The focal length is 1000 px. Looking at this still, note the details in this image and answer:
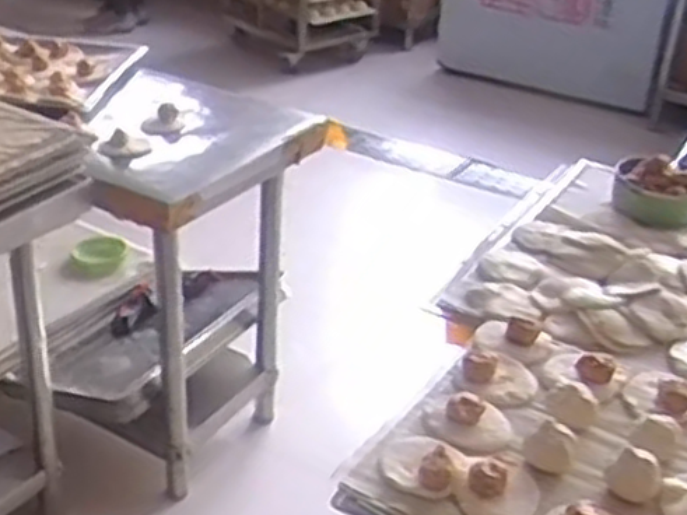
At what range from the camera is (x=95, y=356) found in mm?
2347

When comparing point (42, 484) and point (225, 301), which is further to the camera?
point (225, 301)

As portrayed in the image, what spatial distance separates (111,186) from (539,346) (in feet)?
2.734

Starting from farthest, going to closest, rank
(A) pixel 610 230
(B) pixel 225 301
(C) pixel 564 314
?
(B) pixel 225 301 → (A) pixel 610 230 → (C) pixel 564 314

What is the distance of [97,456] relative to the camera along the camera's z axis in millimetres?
2067

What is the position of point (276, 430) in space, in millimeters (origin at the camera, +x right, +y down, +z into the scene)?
(-152, 392, 2249)

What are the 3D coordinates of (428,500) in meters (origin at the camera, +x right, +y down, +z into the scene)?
(0.087, 0.248, 1.020)

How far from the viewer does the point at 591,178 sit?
1748 millimetres

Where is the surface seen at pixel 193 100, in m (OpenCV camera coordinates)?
(-0.350, -0.368, 2.325)

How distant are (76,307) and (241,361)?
19.30 inches

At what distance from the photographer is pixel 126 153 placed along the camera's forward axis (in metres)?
1.845

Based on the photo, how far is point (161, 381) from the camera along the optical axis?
6.684 feet

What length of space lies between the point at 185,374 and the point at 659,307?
101.9 cm

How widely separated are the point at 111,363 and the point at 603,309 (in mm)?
1372

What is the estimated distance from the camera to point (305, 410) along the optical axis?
237.6 centimetres

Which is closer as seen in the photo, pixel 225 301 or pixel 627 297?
pixel 627 297

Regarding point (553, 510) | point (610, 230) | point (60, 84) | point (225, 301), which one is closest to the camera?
point (553, 510)

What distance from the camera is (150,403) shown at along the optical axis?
2048 mm

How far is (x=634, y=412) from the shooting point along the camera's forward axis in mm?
1170

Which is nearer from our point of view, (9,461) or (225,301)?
(9,461)

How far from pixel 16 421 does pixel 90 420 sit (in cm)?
16.2

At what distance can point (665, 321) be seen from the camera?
52.68 inches

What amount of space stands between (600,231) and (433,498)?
66.6 cm
